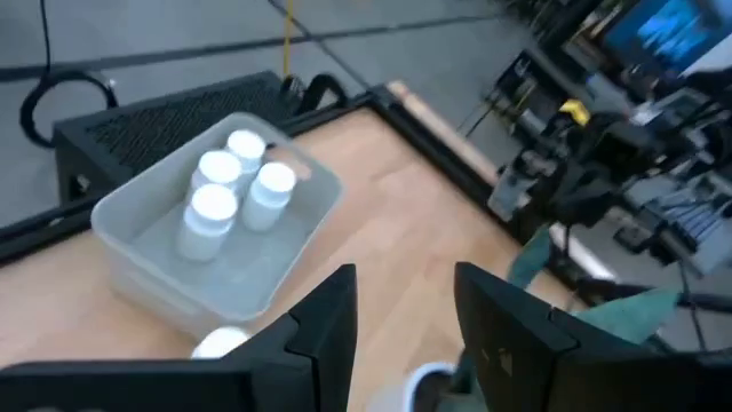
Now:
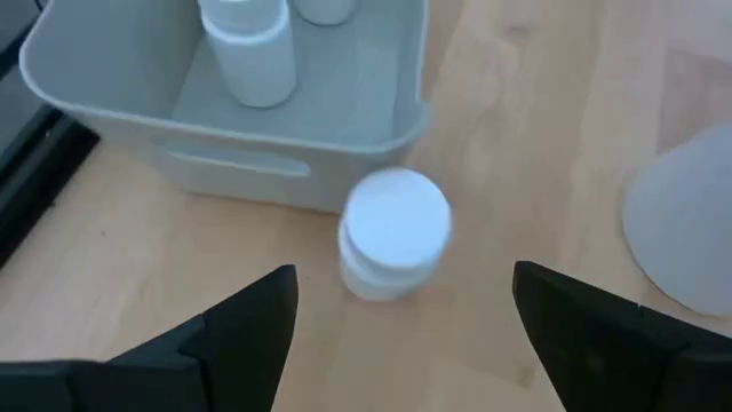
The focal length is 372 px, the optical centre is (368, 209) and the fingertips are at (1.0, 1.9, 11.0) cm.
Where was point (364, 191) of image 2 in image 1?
[215, 335]
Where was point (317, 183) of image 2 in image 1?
[195, 321]
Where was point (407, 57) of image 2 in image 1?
[284, 270]
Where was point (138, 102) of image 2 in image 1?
[122, 232]
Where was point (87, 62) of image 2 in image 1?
[119, 211]
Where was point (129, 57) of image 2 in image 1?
[135, 211]
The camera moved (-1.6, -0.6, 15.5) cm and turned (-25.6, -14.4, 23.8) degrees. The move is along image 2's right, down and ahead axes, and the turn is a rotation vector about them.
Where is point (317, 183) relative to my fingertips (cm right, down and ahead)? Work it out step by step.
Match in image 1: (195, 321)
Lens distortion: small
With the camera's turn undone = (195, 321) rotated by (25.6, 14.4, -23.8) degrees = (323, 188)
Parallax in x = 323 - 317 = 6 px, too small to triangulate
Estimated depth ~ 15.2 cm
Right of the camera = (x - centre x) * depth / focal length = (317 - 368) * 15.2 / 372 = -2.1 cm
Down from the camera = (y - centre y) * depth / focal length = (183 - 209) * 15.2 / 372 = -1.1 cm
Offset = (right, down, depth) - fingertips = (-2.1, -1.1, 15.2) - (1.0, 1.9, 11.0) = (-3.1, -3.0, 4.2) cm
Between the fingers? no
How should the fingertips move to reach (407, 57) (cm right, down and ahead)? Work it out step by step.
Match in image 1: (284, 270)
Lens distortion: small
With the camera's turn undone = (284, 270) rotated by (25.6, 14.4, -23.8) degrees = (374, 114)
Parallax in y = 114 - 57 = 57 px
Pixels from centre = 114 - 209 = -95 px
Depth = (focal length * move down - pixels from centre * move ahead) / parallax = (372 * (-0.6) - (-95) * 15.5) / 57 = (-223.2 - (-1472.5)) / 57 = 1249.3 / 57 = 21.9 cm
Right of the camera = (x - centre x) * depth / focal length = (407 - 368) * 21.9 / 372 = 2.3 cm
Down from the camera = (y - centre y) * depth / focal length = (57 - 209) * 21.9 / 372 = -8.9 cm
Offset = (right, down, depth) - fingertips = (2.3, -8.9, 21.9) - (1.0, 1.9, 11.0) = (1.3, -10.8, 10.9) cm
Between the fingers? no
